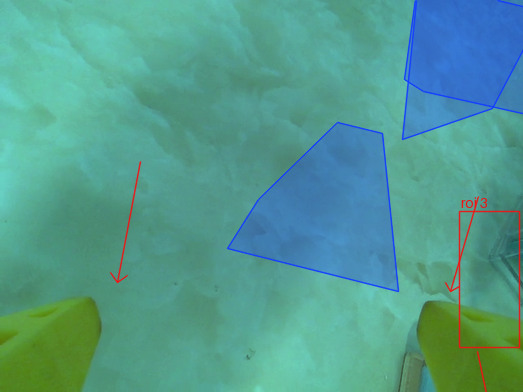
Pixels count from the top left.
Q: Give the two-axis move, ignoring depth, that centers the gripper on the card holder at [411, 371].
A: right 0.099 meters and down 0.118 meters
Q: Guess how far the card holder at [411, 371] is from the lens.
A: about 0.205 meters
